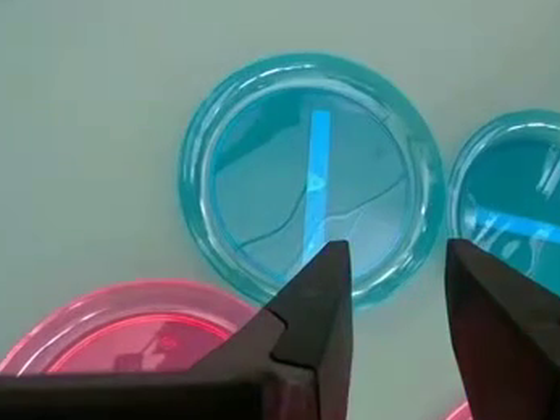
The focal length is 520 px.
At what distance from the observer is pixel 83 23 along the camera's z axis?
31.9 centimetres

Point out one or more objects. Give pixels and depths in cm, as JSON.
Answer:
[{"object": "cyan plate", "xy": [309, 193], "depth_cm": 31.4}]

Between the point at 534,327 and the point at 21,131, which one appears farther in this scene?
the point at 21,131

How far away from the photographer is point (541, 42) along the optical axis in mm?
371

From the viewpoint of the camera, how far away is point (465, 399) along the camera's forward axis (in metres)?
0.300

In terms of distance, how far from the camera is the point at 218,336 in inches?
11.31

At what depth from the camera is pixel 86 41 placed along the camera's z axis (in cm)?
31.7

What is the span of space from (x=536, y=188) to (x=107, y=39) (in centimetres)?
29.0

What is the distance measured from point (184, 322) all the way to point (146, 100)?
12.9cm

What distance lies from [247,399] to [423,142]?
12.37 inches

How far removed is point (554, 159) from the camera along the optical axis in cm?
34.5

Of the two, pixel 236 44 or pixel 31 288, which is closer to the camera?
pixel 31 288

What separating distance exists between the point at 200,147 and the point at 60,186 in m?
0.077

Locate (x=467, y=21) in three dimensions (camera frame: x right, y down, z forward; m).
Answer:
(0.137, -0.138, 0.365)

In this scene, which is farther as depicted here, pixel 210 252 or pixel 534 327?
pixel 210 252

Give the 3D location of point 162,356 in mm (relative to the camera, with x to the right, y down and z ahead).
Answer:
(-60, 75, 282)

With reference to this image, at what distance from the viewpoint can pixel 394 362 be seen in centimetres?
30.0

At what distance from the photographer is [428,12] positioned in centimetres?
36.1
